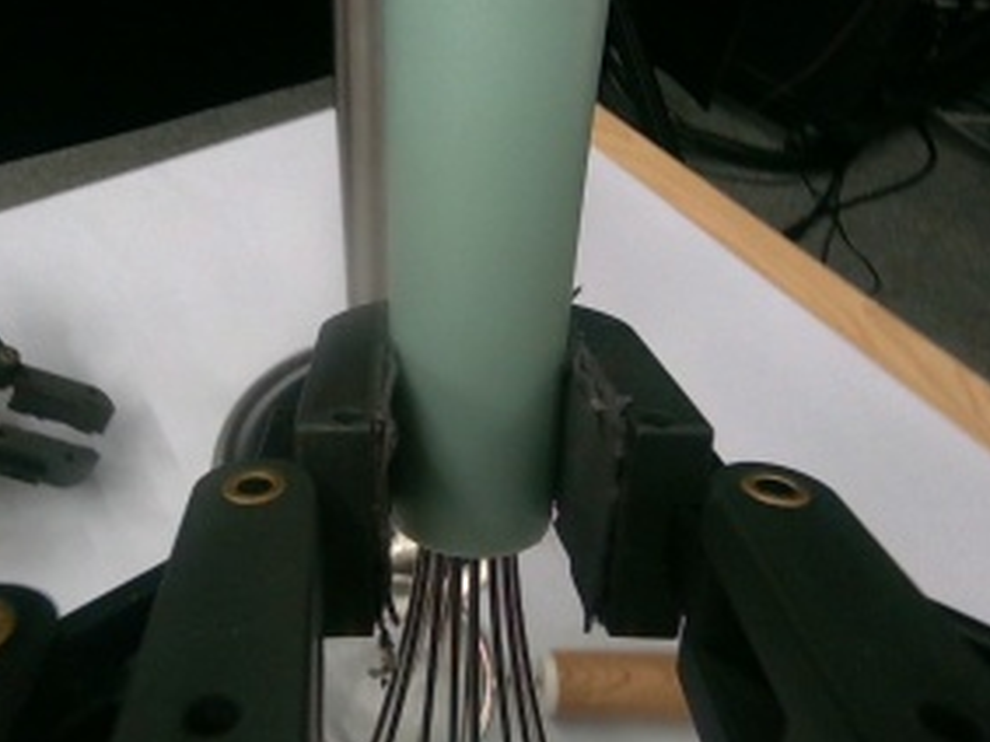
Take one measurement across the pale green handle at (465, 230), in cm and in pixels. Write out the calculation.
Physical size ~ 2.1 cm
Opposite edges: (389, 224), (574, 239)
Size in the image = sqrt((574 - 389)**2 + (239 - 224)**2) = 186 px
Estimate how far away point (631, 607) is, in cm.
7.9
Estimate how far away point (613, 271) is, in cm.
43.0
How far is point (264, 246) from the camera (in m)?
0.442
